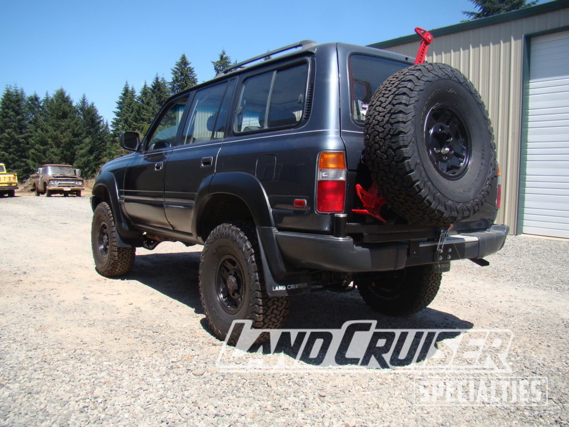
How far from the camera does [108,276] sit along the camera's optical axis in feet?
18.2

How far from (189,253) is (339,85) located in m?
5.28

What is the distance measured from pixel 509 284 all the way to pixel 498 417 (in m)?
3.56

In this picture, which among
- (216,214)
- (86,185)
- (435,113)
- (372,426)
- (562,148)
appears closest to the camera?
(372,426)

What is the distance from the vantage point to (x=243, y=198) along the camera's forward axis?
10.4ft

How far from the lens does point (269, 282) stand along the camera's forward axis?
2928mm

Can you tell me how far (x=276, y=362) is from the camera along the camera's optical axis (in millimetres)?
3088

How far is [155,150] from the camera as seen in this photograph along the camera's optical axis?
181 inches

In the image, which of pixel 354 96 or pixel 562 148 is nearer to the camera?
pixel 354 96

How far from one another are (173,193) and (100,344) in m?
1.45

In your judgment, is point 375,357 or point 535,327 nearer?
point 375,357

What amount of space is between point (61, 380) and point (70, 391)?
6.9 inches

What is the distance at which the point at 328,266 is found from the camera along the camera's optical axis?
2641 millimetres

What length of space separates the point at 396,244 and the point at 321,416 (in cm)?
111

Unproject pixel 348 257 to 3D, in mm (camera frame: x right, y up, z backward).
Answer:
(374, -259, -2566)

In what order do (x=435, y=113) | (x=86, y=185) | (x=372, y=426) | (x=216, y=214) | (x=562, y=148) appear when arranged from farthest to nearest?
(x=86, y=185) → (x=562, y=148) → (x=216, y=214) → (x=435, y=113) → (x=372, y=426)

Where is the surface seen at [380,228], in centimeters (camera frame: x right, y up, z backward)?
(60, -9, -272)

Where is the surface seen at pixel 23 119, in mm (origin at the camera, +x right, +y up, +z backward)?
(-38922, 14022, -65062)

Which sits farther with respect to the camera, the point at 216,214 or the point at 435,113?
the point at 216,214

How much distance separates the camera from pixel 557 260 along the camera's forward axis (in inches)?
275

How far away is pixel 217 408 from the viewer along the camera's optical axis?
2.46m

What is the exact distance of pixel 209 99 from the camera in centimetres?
403

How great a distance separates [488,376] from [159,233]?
328 centimetres
